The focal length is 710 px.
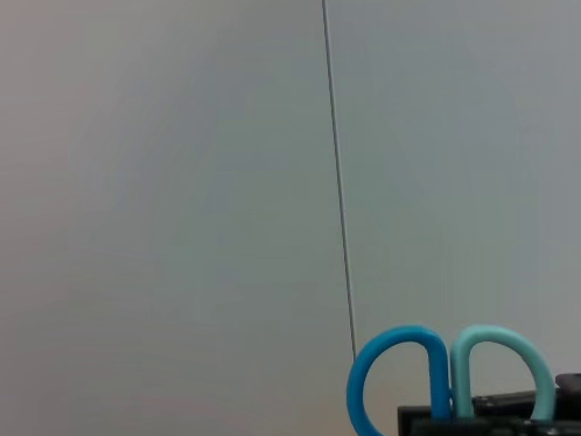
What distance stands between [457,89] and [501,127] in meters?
0.06

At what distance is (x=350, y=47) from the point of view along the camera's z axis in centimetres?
54.6

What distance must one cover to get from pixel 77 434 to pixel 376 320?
0.751 feet

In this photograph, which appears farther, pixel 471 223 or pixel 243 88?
pixel 471 223

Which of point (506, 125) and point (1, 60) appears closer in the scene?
point (1, 60)

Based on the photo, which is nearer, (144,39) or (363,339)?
(144,39)

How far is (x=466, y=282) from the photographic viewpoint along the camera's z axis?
58.3 cm

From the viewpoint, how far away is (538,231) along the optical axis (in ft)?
2.15

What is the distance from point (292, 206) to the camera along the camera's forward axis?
1.600 feet

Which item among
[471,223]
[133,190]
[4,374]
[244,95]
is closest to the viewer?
[4,374]

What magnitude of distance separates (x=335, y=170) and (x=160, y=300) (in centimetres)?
17.0

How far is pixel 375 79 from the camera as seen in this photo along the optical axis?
0.56 metres

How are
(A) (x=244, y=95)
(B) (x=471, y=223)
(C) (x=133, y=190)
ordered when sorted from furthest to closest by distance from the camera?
(B) (x=471, y=223)
(A) (x=244, y=95)
(C) (x=133, y=190)

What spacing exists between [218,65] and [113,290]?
166 millimetres

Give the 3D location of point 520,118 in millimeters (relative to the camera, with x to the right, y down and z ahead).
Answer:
(213, -92, 666)

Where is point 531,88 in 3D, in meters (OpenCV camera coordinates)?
(0.229, -0.124, 0.685)

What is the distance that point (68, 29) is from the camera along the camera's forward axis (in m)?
0.41

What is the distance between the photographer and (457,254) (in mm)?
584

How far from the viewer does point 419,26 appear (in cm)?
59.8

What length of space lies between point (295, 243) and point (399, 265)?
9.9cm

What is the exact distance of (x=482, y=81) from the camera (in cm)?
63.9

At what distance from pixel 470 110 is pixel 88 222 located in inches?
14.36

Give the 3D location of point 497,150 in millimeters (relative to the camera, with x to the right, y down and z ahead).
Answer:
(184, -60, 638)
